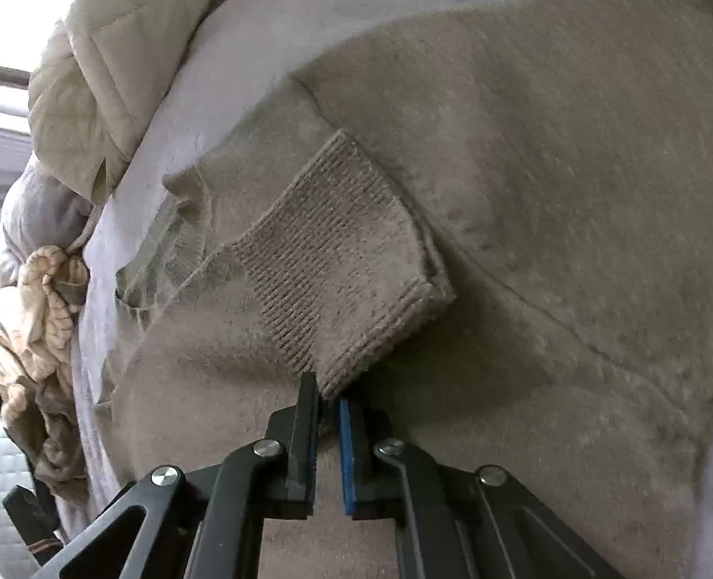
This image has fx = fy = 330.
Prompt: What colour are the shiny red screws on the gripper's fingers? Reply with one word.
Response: Silver

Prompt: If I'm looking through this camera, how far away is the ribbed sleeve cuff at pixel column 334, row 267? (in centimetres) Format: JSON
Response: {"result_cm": 11.4}

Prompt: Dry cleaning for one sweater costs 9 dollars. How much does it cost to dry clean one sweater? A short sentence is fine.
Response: Dry cleaning one sweater costs 9 dollars.

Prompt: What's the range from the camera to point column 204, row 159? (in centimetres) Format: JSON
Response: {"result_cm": 17.1}

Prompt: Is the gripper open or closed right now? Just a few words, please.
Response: Slightly open

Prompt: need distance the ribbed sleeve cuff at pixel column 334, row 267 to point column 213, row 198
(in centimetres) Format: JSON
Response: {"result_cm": 9.5}

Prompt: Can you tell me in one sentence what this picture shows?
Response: A black two-fingered gripper reaches toward the ribbed cuff of a brownish-grey garment spread on a pale surface, with other bunched fabrics off to the left.

